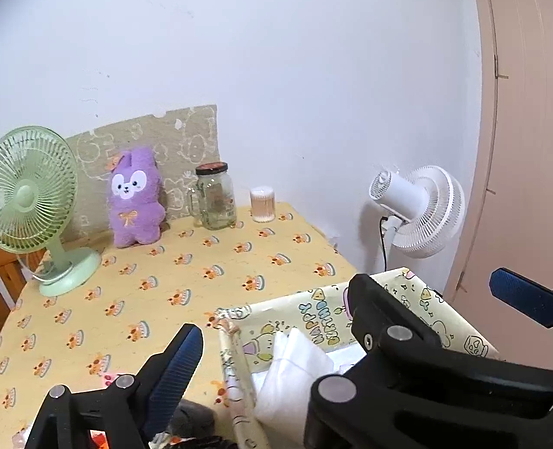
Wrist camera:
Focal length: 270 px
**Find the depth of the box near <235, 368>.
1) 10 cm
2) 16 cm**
2)

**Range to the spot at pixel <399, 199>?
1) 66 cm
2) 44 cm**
1)

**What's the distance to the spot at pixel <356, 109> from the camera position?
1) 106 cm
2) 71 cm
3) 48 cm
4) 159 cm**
2)

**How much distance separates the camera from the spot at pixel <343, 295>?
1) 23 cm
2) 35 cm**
1)

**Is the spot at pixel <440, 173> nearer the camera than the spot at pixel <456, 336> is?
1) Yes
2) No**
2)

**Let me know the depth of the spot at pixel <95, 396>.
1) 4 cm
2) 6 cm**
2)

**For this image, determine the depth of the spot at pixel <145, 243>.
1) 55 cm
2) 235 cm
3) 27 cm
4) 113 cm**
1)

